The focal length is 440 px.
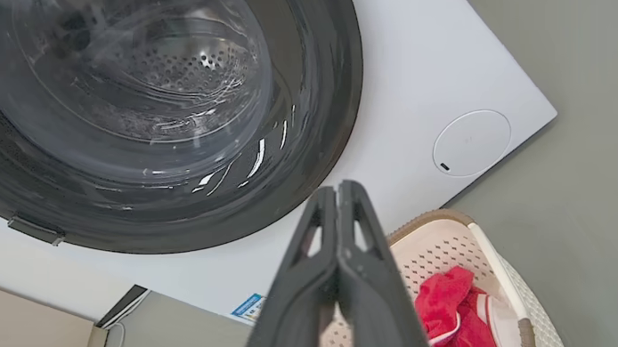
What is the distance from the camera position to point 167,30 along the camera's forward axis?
538 mm

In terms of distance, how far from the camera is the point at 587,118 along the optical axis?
594 millimetres

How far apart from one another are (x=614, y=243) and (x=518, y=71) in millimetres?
247

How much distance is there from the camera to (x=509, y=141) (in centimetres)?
65.5

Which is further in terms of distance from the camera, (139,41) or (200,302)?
(200,302)

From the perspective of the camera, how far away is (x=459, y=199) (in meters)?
0.706

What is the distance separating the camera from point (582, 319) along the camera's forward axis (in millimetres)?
479

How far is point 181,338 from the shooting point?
4.106 ft

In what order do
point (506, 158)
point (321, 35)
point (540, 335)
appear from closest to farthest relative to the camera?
point (540, 335) → point (321, 35) → point (506, 158)

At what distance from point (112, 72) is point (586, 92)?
0.655 m

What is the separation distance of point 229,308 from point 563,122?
0.634 meters

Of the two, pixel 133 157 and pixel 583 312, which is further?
pixel 133 157

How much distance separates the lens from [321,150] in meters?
0.584

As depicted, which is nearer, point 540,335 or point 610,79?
point 540,335

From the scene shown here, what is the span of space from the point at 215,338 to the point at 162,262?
47.9 centimetres

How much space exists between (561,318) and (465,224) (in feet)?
0.538

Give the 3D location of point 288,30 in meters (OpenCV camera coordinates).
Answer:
(-0.025, -0.164, 0.498)

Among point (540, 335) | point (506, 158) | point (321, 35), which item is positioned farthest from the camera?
point (506, 158)

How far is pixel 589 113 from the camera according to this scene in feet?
1.954

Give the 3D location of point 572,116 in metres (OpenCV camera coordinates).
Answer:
(0.381, -0.083, 0.615)

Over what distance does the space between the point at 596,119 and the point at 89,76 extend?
0.677 meters

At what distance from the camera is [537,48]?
727 mm

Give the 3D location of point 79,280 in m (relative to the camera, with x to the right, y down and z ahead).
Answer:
(-0.808, 0.377, 1.590)
